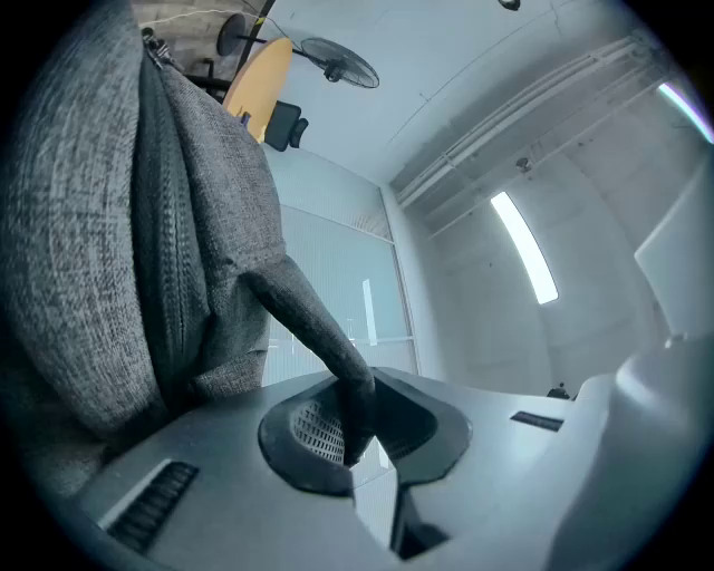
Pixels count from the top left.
- What distance separates point (x=405, y=352) from the camera in m? Answer in a sentence.
- The estimated depth of point (x=405, y=352) from the camera is 1.5 m.
- Say the depth of point (x=343, y=146). Answer in m. Answer in a sentence.
- Point (x=343, y=146) is at a depth of 1.9 m.
- Q: distance between point (x=443, y=354) and point (x=343, y=146) in m? Answer in a sentence.
- Point (x=343, y=146) lies at a distance from point (x=443, y=354) of about 2.9 m.
- What's the range from the camera to point (x=358, y=273) in m? Answer in a sentence.
- Point (x=358, y=273) has a depth from the camera of 1.5 m.
- Is point (x=443, y=354) out past 4 m from the camera? True or false?
- False
- Find how much deeper point (x=397, y=186) is than point (x=385, y=143) in this image. Answer in m. Answer in a sentence.
- The front-to-back separation from point (x=385, y=143) back to point (x=397, y=186) is 0.7 m.
